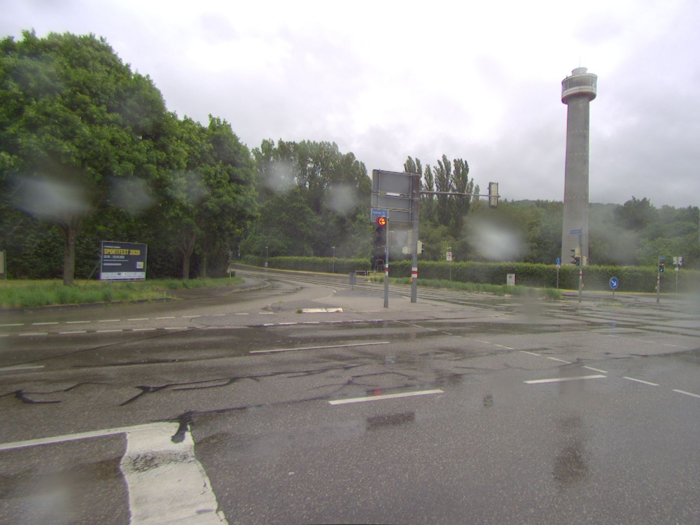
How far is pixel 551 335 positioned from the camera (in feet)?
33.2

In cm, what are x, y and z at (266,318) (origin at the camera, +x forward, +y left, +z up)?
(1220, 237, -153)

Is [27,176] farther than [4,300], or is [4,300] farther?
[27,176]

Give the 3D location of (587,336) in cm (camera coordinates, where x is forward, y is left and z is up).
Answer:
(999, -555, -165)

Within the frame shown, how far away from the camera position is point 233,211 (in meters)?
29.8

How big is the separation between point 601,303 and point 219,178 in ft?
80.7

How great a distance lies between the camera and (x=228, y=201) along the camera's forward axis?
27482 mm

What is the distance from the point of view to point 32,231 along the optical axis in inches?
1410

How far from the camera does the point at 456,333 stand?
10111 millimetres

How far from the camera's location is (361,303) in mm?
16820

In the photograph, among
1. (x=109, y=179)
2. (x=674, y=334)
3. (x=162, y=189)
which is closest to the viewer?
(x=674, y=334)

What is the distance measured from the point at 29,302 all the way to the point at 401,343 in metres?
14.7

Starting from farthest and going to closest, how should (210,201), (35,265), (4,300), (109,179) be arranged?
(35,265)
(210,201)
(109,179)
(4,300)

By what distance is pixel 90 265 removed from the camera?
38.2 m

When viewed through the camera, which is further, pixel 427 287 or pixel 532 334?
pixel 427 287

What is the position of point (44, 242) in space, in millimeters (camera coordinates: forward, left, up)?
(36569, 25745, 1615)

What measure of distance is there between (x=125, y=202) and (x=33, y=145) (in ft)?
28.7

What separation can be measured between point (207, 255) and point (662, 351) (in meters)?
39.7

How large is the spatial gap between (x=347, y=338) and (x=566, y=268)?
1790 inches

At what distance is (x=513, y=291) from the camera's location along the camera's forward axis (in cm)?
3069

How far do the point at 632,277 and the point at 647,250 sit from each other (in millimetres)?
31020

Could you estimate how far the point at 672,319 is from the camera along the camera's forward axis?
14417mm
